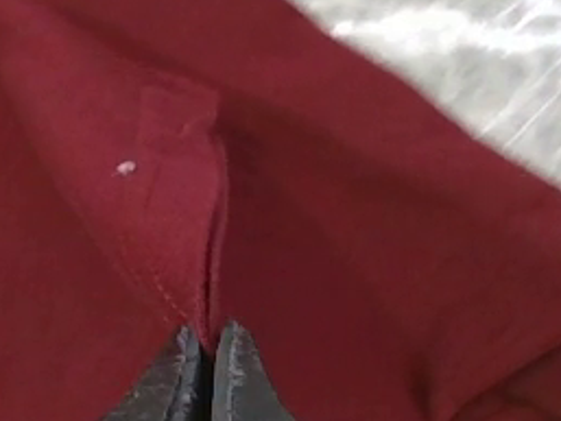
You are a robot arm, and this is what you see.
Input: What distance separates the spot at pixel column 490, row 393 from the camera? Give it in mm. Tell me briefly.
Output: Approximately 297 mm.
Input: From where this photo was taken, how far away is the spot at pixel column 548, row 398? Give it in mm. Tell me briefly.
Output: Roughly 293 mm.
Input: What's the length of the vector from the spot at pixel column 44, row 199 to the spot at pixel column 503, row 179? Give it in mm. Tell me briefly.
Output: roughly 166 mm
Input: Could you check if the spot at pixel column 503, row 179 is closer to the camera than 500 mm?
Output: yes
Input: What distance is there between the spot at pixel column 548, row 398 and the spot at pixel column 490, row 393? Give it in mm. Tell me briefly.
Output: About 19 mm.
